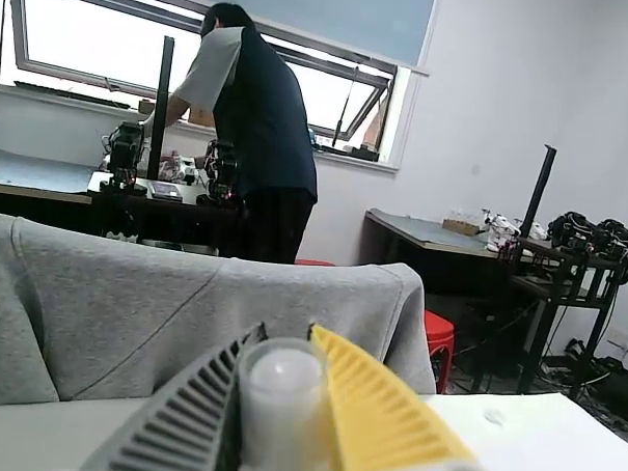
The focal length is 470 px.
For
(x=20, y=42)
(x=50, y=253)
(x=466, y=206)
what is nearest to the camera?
(x=50, y=253)

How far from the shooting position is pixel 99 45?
202.4 cm

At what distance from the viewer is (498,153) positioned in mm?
2629

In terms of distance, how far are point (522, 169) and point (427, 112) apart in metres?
0.697

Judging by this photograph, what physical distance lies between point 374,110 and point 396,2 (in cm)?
51.6

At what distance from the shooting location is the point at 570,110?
105.27 inches

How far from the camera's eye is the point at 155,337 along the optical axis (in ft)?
1.671

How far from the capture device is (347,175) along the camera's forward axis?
8.098 feet

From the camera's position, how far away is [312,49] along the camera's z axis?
2.318 metres

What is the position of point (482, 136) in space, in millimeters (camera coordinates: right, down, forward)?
(919, -542, 2577)

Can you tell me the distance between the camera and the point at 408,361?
0.612 metres

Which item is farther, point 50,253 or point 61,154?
point 61,154

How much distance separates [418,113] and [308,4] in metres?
0.770

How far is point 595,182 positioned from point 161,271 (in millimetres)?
2815

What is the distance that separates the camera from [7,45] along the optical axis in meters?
1.917

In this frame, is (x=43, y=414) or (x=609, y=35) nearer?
(x=43, y=414)

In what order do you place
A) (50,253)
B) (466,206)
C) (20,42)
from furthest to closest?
(466,206) → (20,42) → (50,253)

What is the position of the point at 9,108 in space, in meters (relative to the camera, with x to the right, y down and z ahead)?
(-1.277, -0.534, 1.967)

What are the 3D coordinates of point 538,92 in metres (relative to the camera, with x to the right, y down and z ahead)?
(1.231, -0.784, 2.598)

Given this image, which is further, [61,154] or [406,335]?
[61,154]

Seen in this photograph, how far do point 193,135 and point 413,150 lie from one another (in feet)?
3.720

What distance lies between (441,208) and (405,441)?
2622 millimetres

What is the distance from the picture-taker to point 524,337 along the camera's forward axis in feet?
6.712
